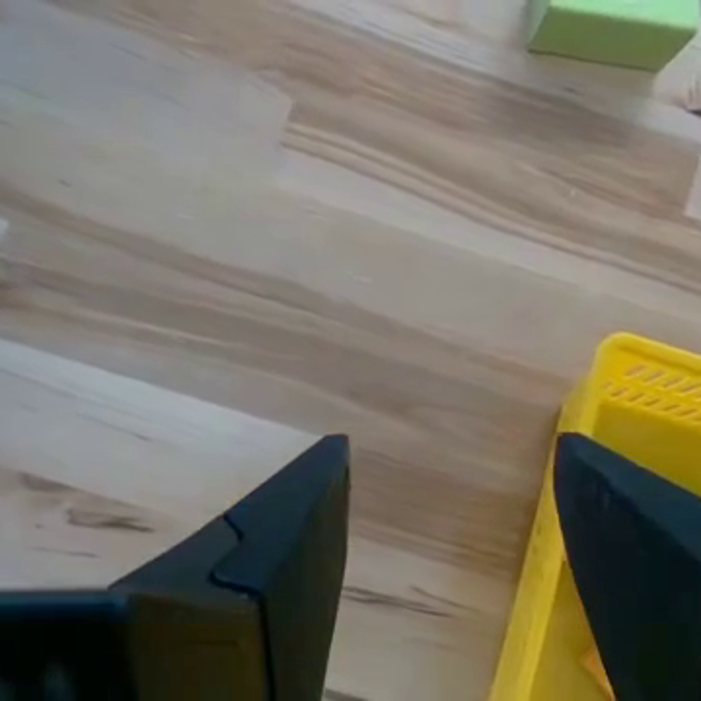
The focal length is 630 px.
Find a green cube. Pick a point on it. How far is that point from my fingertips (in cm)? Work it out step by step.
Where the fingertips would meet: pixel (460, 459), depth ≈ 10.9 cm
Green cube: pixel (624, 32), depth ≈ 25.3 cm
Forward = object depth - fingertip depth = 25.3 - 10.9 = 14.4 cm
Right of the fingertips ≈ 8.0 cm
Down from the fingertips ≈ -14.8 cm
Straight-line distance = √(forward² + right² + down²) = √(14.4² + 8.0² + (-14.8)²) = 22.1 cm
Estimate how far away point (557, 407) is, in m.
0.257
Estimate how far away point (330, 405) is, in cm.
24.9
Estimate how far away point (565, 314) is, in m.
0.261
